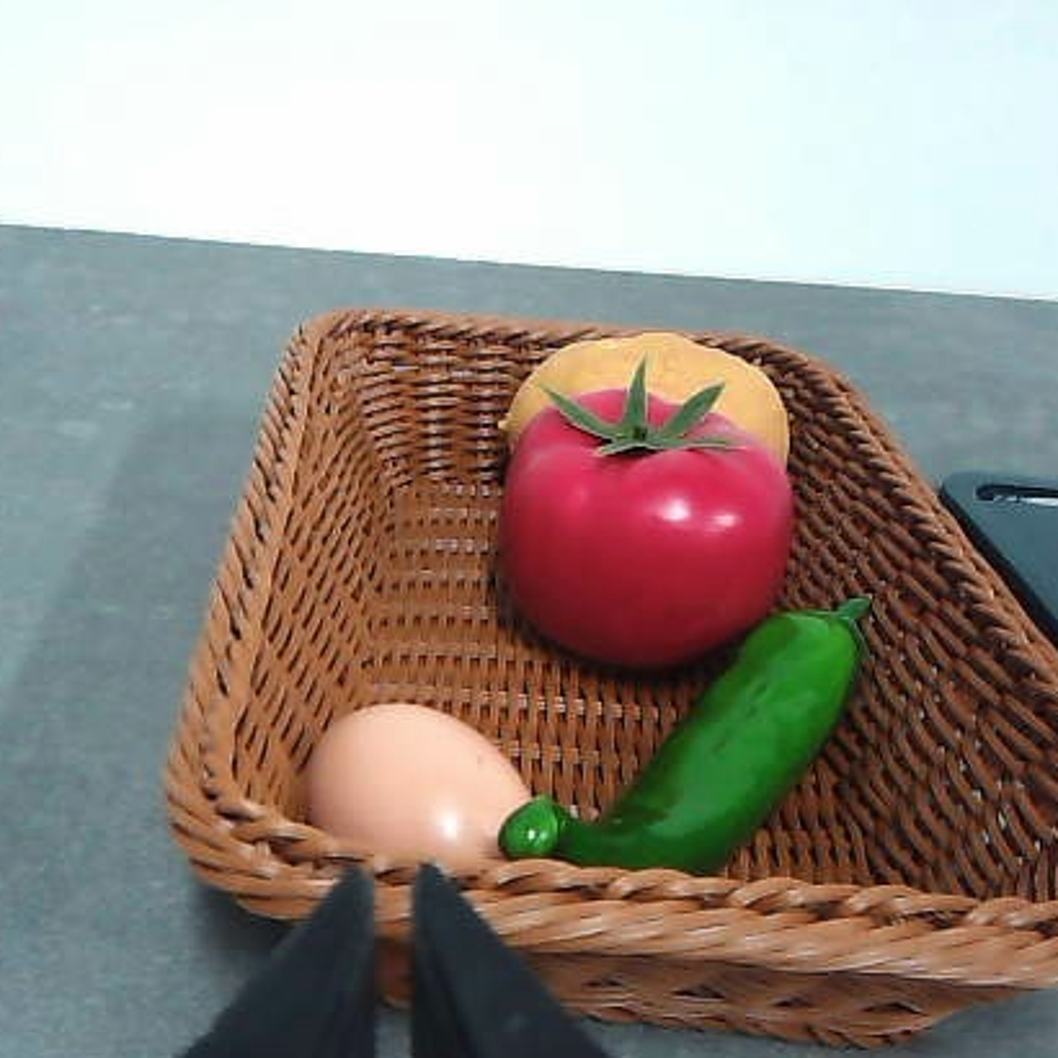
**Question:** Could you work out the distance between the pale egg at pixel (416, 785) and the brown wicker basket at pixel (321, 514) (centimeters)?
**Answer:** around 12.0 cm

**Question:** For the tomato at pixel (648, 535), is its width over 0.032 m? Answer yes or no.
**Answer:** yes

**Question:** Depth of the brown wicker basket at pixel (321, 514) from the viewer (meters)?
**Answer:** around 0.339 m

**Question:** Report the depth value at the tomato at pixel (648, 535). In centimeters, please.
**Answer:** around 30.3 cm

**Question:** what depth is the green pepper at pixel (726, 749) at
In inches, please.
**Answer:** around 10.9 in

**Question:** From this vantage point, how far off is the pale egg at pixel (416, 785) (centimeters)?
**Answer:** around 24.1 cm

